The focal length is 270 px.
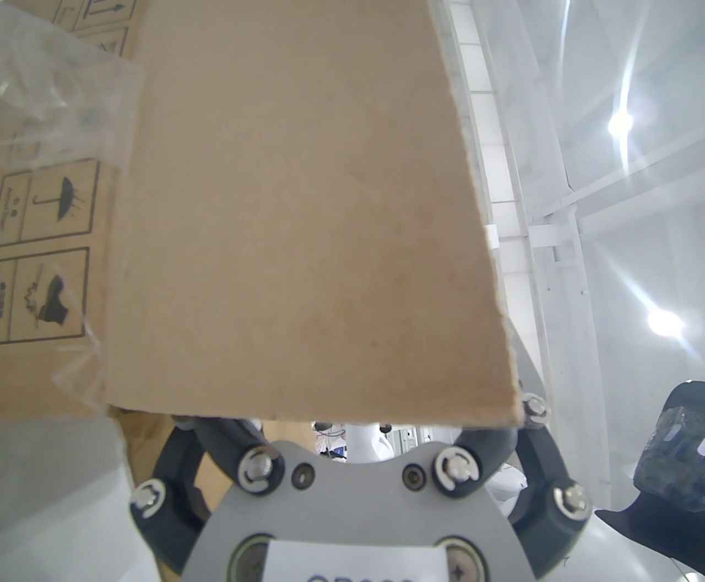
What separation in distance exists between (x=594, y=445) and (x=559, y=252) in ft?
10.87

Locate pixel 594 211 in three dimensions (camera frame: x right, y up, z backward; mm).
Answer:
(3719, 1244, -3971)

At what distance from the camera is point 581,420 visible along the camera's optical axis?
4293 millimetres

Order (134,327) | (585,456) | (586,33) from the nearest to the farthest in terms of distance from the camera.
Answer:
(134,327), (586,33), (585,456)

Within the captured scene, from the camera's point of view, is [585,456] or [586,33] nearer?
[586,33]

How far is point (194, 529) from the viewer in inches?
2.45

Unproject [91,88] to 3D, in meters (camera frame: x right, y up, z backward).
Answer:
(-0.117, 0.088, -0.103)

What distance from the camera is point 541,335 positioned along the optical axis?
15.810 feet

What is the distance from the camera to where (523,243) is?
502.7 centimetres

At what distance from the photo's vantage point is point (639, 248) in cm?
347.6

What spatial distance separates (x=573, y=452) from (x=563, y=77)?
640.6 centimetres

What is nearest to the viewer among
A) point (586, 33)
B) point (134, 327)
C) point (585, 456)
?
point (134, 327)

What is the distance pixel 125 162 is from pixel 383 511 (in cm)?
14.3

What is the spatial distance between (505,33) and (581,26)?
155.1 centimetres

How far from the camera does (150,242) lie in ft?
0.28

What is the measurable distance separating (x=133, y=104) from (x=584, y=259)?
5.55 m

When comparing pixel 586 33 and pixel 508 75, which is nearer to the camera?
pixel 586 33

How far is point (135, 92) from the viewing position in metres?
0.10

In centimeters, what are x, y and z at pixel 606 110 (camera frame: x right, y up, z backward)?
(360.4, 263.0, -347.3)

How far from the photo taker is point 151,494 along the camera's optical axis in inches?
2.55

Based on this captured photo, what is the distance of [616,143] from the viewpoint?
346.3cm

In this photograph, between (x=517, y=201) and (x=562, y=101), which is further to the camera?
(x=517, y=201)

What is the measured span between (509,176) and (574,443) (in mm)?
5082
